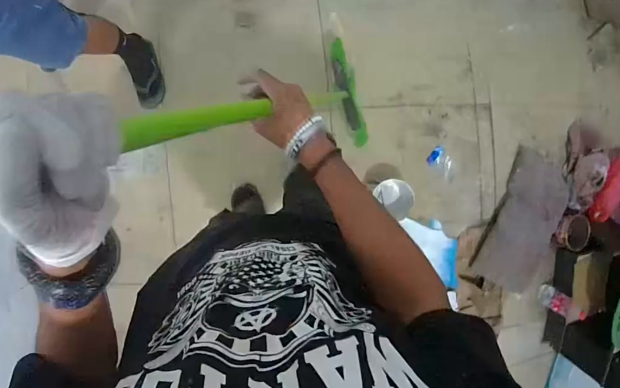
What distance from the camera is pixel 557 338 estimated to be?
143.6 centimetres

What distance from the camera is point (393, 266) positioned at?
1.300ft

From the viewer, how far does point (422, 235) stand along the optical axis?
54.15 inches

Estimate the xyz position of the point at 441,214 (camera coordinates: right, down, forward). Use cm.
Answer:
(50.6, 7.8, 142.1)

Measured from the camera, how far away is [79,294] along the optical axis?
8.78 inches

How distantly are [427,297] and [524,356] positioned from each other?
157.8 cm

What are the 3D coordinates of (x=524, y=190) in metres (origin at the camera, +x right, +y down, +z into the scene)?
(0.894, -0.011, 1.419)

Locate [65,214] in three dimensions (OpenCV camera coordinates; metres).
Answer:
(-0.118, 0.010, 0.161)

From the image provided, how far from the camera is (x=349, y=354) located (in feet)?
0.784

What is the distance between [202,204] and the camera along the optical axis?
1.305m

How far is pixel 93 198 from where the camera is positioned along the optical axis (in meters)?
0.183

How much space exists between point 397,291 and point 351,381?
17.5cm

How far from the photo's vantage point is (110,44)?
39.39 inches

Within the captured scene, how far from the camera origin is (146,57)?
3.958 ft
